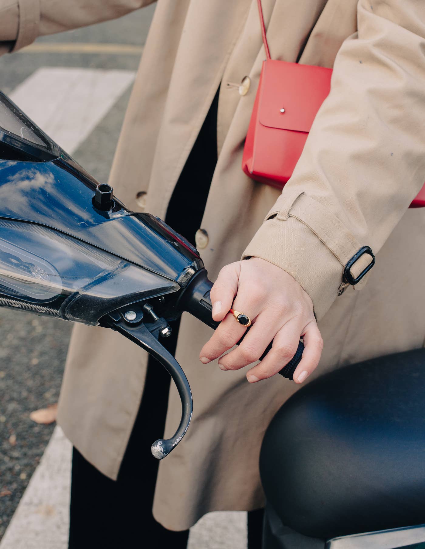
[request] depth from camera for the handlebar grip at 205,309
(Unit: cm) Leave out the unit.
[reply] 71.4
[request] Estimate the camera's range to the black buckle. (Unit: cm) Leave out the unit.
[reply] 76.5
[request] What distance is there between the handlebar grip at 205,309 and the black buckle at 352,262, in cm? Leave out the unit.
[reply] 16.2
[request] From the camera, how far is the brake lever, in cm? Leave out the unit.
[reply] 68.3
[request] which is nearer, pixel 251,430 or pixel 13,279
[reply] pixel 13,279
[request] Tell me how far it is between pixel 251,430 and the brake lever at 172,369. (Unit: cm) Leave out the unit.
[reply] 32.8
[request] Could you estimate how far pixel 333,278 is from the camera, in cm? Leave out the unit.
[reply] 76.0
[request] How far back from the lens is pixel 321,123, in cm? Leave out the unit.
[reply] 77.9
